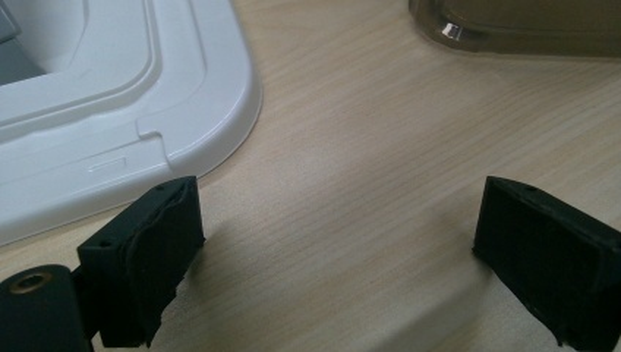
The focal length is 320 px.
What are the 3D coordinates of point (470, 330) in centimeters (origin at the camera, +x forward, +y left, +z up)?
(9.1, -4.6, -4.5)

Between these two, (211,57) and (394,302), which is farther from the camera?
(211,57)

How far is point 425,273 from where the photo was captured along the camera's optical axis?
98mm

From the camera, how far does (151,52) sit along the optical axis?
12.8 cm

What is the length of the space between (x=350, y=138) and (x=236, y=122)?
0.139 ft

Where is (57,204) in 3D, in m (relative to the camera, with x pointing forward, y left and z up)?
(0.099, 0.080, -0.009)

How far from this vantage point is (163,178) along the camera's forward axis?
0.11 meters

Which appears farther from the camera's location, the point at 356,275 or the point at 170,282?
the point at 356,275

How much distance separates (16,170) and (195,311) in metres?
0.08

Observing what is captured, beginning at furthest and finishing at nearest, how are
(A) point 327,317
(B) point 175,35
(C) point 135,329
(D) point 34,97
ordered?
(B) point 175,35 > (D) point 34,97 > (A) point 327,317 > (C) point 135,329

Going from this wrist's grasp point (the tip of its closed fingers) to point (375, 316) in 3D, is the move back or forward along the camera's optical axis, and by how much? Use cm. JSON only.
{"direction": "back", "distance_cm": 2.0}

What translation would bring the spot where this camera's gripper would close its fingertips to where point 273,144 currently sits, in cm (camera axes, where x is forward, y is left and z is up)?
(0.6, 2.4, 1.9)

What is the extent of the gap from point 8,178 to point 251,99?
0.09 m

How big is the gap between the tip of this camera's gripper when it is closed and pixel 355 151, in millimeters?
18

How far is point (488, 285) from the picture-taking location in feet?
0.32

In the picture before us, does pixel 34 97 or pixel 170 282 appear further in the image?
pixel 34 97

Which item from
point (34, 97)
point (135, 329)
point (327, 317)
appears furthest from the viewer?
point (34, 97)

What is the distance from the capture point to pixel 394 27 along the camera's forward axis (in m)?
0.15

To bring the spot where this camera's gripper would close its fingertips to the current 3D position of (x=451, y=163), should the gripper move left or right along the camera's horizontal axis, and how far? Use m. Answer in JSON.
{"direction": "right", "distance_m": 0.042}

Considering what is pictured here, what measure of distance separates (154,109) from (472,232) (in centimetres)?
12.1

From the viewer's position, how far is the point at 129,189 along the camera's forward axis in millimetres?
104

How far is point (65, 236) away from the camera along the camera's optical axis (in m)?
0.10

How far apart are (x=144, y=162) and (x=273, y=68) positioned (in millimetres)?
66

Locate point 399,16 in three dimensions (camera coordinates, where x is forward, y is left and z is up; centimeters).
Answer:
(15.1, -4.2, 7.6)

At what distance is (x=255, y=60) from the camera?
139 mm

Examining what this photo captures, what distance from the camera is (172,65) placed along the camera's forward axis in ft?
0.42

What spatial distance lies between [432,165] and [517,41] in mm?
76
